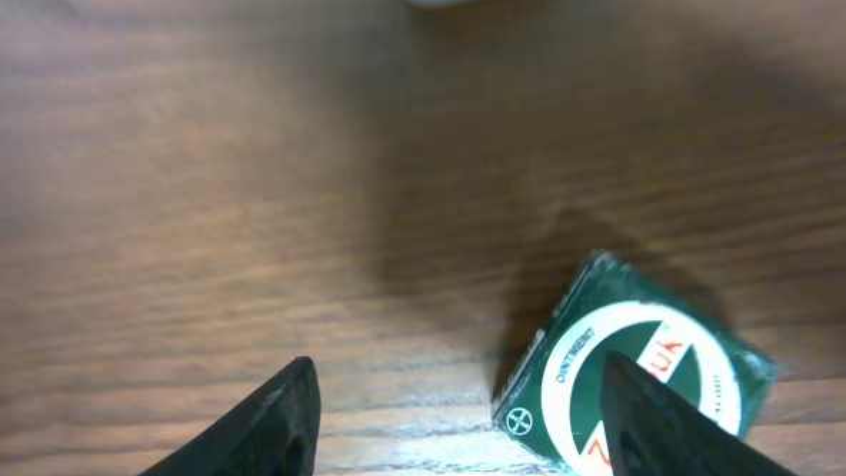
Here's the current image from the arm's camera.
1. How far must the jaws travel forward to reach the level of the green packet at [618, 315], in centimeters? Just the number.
3.9
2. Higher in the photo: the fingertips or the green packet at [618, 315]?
the green packet at [618, 315]
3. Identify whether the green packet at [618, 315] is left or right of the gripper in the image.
right
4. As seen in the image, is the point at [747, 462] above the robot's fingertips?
no
